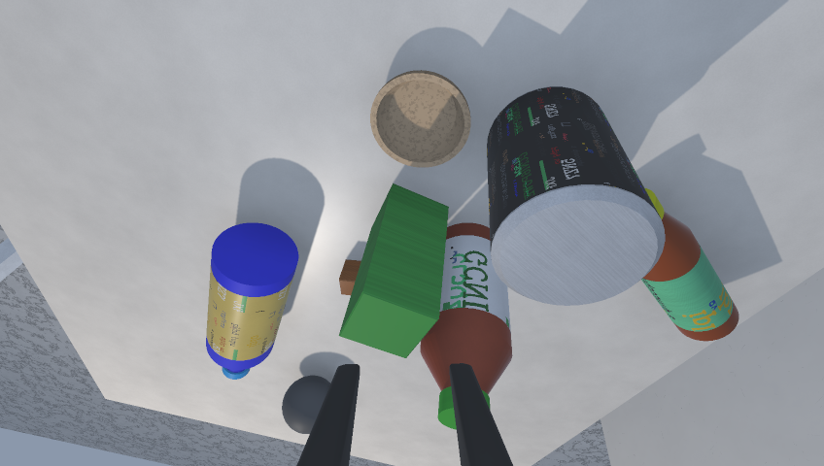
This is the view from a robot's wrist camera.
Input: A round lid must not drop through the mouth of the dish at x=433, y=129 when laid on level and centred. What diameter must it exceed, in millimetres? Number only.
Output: 54
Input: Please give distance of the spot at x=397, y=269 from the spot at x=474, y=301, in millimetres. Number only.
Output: 56
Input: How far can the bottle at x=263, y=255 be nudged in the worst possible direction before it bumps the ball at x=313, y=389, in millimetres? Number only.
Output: 56
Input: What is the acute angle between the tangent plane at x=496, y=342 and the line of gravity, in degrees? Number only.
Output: 31
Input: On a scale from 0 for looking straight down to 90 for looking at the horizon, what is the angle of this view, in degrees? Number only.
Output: 42
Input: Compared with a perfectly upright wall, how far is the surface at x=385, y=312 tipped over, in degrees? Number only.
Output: 90
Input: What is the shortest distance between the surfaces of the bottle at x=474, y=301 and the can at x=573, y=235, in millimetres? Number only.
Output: 45
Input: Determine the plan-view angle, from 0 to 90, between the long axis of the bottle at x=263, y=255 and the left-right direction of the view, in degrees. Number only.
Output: 68
